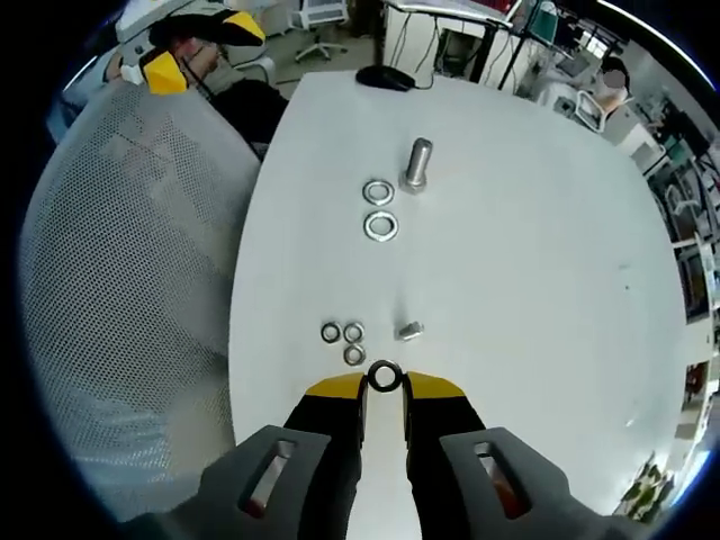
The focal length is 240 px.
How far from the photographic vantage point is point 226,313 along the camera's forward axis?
237 mm

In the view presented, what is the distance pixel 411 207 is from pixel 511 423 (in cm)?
26.2

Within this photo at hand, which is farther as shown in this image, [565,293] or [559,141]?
[559,141]

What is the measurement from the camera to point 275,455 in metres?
0.05

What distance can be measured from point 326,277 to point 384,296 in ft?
0.19

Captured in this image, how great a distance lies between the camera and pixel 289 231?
9.33 inches

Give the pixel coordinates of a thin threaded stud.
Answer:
(410, 331)

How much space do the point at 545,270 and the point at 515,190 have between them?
0.12 metres

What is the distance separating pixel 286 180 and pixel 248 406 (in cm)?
25.6

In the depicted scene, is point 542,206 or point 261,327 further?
point 542,206

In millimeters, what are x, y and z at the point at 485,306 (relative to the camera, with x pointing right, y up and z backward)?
(110, -41, -218)

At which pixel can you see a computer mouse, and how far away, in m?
(385, 77), 0.322 m

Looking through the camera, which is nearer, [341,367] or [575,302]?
[341,367]

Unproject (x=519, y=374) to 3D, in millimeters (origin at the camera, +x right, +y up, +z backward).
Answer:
(148, -112, -195)

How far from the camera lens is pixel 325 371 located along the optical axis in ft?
0.63

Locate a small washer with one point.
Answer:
(384, 376)

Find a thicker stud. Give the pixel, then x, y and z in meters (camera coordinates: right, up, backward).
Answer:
[417,163], at (0.041, 0.103, -0.220)

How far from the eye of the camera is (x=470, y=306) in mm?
218

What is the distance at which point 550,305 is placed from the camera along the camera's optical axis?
0.22 meters

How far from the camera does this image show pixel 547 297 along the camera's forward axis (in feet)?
0.73

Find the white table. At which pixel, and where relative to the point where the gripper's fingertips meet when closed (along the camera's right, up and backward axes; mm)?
(529, 259), offset (170, 64, -112)

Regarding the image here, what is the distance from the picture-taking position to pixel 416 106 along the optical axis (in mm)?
326
